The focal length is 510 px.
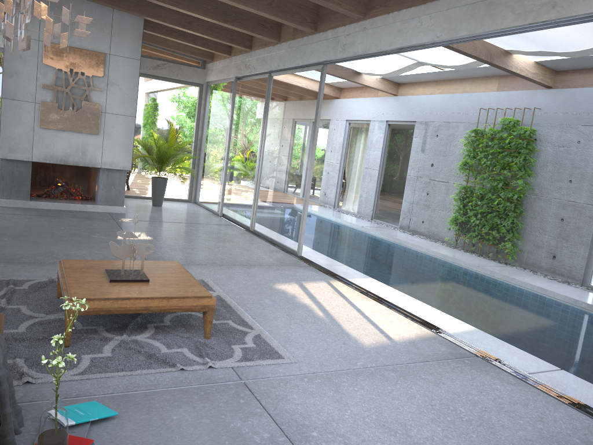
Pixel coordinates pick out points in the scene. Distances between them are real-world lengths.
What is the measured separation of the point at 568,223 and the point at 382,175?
16.9ft

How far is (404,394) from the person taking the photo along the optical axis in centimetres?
347

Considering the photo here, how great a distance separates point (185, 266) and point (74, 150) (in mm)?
3926

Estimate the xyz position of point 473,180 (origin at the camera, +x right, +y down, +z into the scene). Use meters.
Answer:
(3.45, -0.82, 10.02)

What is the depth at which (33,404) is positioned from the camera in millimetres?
2758

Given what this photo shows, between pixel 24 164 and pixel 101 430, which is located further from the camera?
pixel 24 164

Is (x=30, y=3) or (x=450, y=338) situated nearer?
(x=30, y=3)

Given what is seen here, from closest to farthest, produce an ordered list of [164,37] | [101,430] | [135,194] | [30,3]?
[101,430] < [30,3] < [164,37] < [135,194]

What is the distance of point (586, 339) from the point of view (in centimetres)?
547

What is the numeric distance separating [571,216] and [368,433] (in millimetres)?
6724

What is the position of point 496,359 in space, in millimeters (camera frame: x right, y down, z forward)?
(1680, 1153, 4325)

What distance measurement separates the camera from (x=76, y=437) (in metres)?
2.40

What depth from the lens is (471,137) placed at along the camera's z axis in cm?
991

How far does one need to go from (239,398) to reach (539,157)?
7520 millimetres

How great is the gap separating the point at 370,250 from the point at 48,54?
619cm

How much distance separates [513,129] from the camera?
9.00 meters

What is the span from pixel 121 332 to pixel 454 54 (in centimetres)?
699

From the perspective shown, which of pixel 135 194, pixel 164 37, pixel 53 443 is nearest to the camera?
pixel 53 443

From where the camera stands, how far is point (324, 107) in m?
15.2

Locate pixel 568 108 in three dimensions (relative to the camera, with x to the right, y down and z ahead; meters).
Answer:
(4.41, -1.84, 8.31)

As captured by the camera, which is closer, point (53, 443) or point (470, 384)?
point (53, 443)

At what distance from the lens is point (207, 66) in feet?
37.2

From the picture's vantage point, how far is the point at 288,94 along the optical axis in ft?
26.4
